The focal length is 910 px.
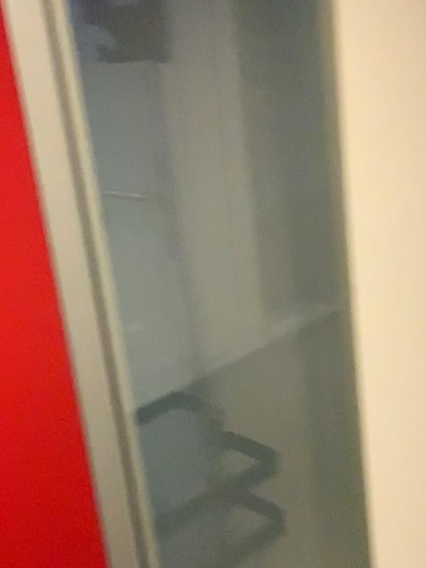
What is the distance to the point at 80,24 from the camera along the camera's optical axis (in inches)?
67.8

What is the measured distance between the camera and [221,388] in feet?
5.10

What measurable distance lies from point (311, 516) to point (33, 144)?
0.90 metres

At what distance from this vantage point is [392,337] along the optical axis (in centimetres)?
157

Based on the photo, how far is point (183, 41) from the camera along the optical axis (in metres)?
1.58

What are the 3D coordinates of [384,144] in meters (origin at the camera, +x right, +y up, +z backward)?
(0.27, 0.22, -1.47)

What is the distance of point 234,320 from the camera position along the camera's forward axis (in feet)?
5.59

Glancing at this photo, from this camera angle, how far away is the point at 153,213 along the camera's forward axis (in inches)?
74.2

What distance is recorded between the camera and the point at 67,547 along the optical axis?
110 cm

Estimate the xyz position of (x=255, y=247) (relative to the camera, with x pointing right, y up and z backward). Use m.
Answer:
(0.08, 0.06, -1.62)

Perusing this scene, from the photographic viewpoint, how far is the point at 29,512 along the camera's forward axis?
3.46 ft

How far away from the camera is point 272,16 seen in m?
1.34

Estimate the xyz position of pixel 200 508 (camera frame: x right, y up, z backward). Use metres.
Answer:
(-0.02, -0.32, -1.30)

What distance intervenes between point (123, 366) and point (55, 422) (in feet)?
2.69
